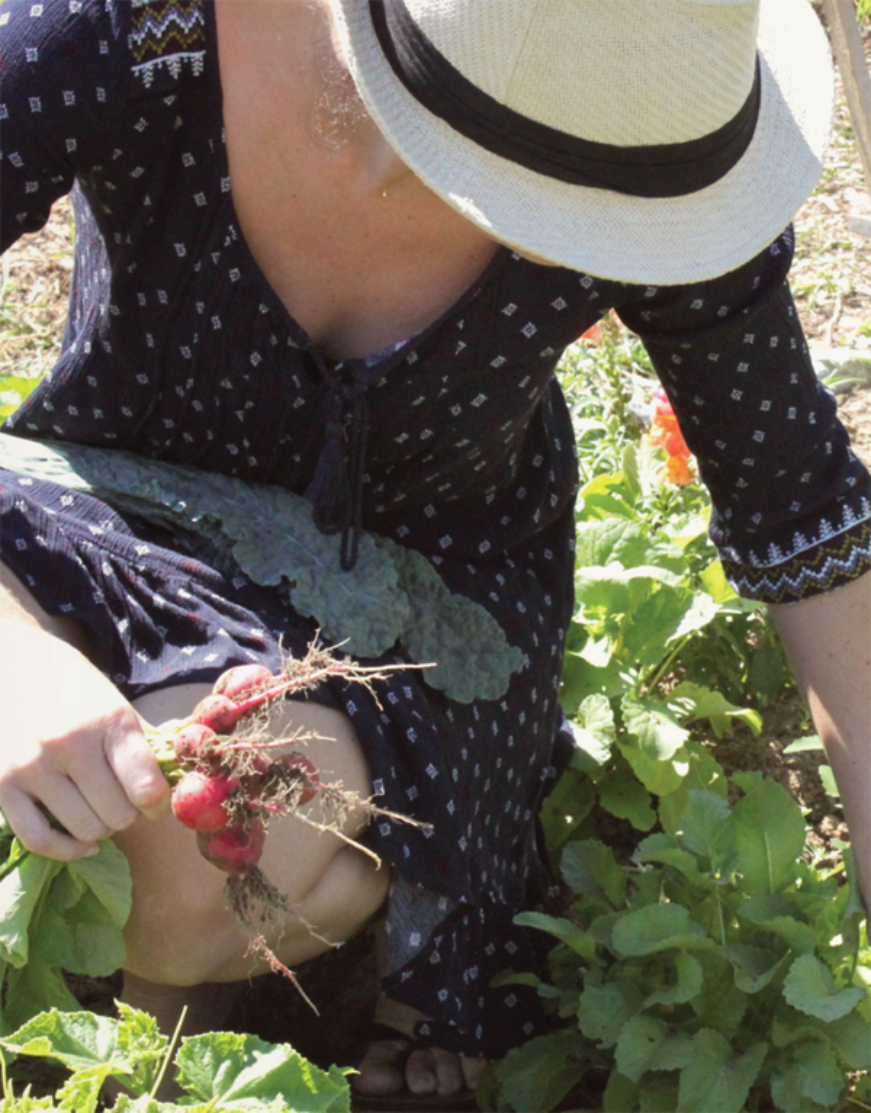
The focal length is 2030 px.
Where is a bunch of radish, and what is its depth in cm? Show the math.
Pixel: (254, 777)
Edges: (251, 945), (263, 666)
Size in pixels = √((263 − 251)² + (945 − 666)²) = 279 px
Real size ≈ 13.6 cm
Depth = focal length × real size ÷ size in pixels = 2030 × 13.6 ÷ 279 = 99.0 cm
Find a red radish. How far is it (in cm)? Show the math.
Pixel: (203, 800)
Edges: (182, 822), (227, 777)
Size in pixels = √((227 − 182)² + (822 − 777)²) = 64 px
Real size ≈ 3.0 cm
Depth = focal length × real size ÷ size in pixels = 2030 × 3.0 ÷ 64 = 95.2 cm
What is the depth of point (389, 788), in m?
1.089
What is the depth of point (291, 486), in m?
1.168
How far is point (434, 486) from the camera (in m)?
1.181
